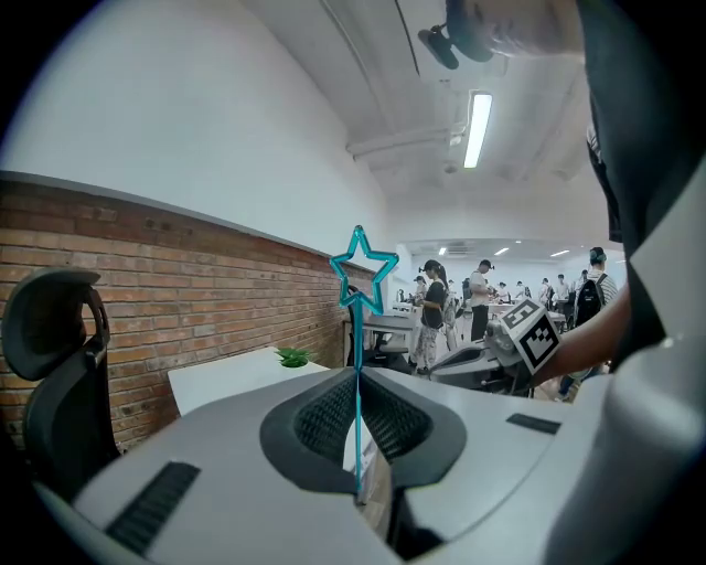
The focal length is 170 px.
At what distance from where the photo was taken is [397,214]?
3.210 m

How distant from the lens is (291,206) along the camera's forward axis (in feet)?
3.340

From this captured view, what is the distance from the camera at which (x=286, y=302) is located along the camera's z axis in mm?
1177

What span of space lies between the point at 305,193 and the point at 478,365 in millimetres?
1345

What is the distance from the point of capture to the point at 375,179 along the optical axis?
2.723 metres

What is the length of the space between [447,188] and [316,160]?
281.6cm

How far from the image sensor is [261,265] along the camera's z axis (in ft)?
3.213

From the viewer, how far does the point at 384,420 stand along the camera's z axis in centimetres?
7.4

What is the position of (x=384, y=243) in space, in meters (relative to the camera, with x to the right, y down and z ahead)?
(0.558, -0.795, 3.158)

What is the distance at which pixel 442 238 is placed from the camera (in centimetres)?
293.8

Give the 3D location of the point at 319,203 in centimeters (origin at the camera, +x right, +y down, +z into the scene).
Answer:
(-30.4, -67.5, 129.7)

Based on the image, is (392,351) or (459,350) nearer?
(459,350)

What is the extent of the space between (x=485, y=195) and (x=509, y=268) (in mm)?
2417

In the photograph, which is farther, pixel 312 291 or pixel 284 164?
pixel 312 291

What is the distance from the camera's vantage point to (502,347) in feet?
0.607

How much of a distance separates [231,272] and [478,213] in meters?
3.800

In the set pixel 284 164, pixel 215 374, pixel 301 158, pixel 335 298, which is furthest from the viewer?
pixel 335 298

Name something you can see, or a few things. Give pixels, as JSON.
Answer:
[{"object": "thin teal star stick", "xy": [357, 408]}]
